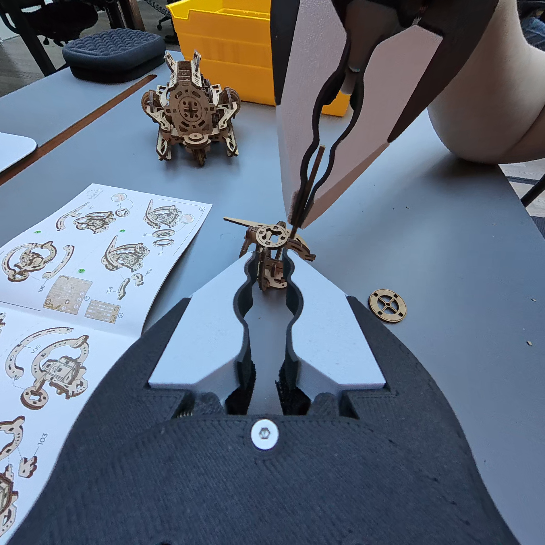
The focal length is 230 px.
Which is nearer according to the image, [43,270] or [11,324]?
[11,324]

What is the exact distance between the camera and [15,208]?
0.761 feet

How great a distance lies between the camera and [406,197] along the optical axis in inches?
10.77

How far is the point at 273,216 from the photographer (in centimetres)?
24.4

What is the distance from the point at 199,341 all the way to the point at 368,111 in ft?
0.422

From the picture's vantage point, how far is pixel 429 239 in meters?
0.236

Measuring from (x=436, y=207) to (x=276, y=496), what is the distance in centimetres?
31.5

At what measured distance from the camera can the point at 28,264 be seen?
184mm

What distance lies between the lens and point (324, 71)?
0.361 feet

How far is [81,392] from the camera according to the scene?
0.450 feet

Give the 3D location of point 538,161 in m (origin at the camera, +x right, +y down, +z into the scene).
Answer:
(1.956, -0.816, 1.704)

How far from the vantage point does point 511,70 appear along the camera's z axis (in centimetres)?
21.0

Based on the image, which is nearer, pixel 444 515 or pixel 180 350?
pixel 444 515

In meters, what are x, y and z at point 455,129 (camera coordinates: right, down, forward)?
(0.211, -0.165, 0.267)

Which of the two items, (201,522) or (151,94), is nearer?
(201,522)

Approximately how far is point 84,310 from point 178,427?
166mm

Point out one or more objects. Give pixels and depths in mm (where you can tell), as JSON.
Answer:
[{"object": "open white instruction booklet", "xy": [94, 260], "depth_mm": 191}, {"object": "thin flat dark-edged wooden strip", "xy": [316, 170], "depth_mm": 128}, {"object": "larger assembled wooden model", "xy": [190, 108], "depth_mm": 248}, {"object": "small pale-brown laser-cut wooden sub-assembly", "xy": [272, 254]}]

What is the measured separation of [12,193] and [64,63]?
2.892m
